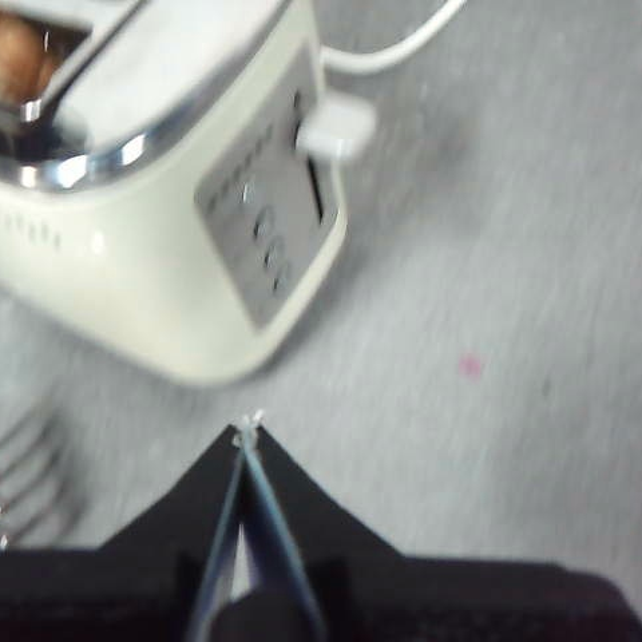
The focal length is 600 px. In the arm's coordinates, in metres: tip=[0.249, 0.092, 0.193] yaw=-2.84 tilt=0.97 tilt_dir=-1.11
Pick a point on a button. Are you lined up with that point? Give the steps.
Button: at (265, 224)
Going straight down, the gripper lands at: (340, 586)
Error right in the image ~ -0.011 m
Error up in the image ~ 0.128 m
Image right, in the arm's axes = (cos(yaw), sin(yaw)) = (cos(-2.84), sin(-2.84)) = (-0.955, -0.297)
Image up, in the arm's axes = (-sin(yaw), cos(yaw)) = (0.297, -0.955)
Move = error right * image right + error up * image up = -0.011 * (-0.955, -0.297) + 0.128 * (0.297, -0.955) = (0.049, -0.119) m
Goal = tip + move = (0.249, 0.092) + (0.049, -0.119) = (0.298, -0.027) m
Length of the move = sqrt(0.049**2 + (-0.119)**2) = 0.129 m
Lined up (within 0.02 m)? 0.129 >= 0.02, so no
